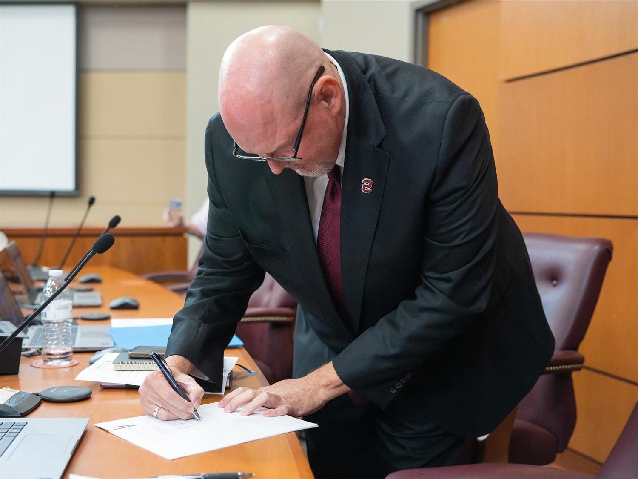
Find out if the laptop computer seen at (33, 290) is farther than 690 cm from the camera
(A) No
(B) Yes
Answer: A
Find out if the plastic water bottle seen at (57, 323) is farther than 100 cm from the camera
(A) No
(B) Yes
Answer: B
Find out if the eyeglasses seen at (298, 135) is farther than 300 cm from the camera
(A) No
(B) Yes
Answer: A
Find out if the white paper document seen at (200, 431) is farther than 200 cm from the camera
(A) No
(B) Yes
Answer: A
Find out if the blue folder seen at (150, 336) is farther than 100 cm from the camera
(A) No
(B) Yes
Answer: B
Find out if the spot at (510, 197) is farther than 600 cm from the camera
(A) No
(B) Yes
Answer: A
